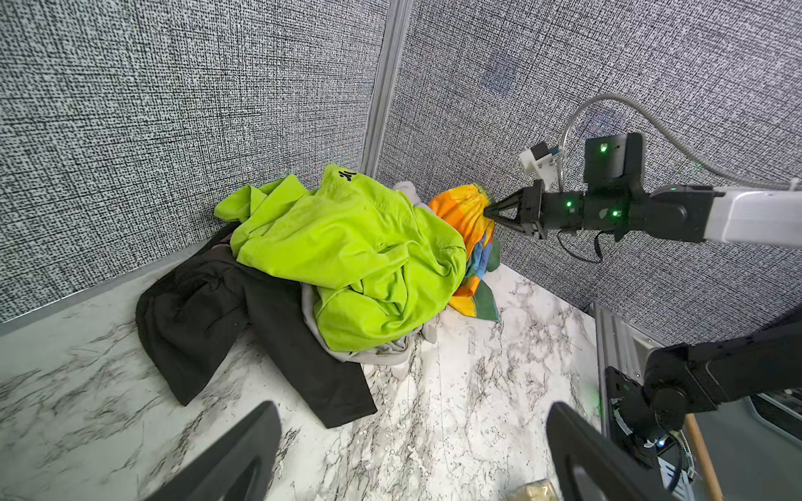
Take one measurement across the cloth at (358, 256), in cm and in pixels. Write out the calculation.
True span ≈ 33.1 cm
Edge pixels: (278, 181), (426, 320)
Span in the image = √((426 − 278)² + (320 − 181)²) = 203 px
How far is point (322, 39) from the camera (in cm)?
54.6
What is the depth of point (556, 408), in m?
0.087
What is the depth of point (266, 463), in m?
0.088
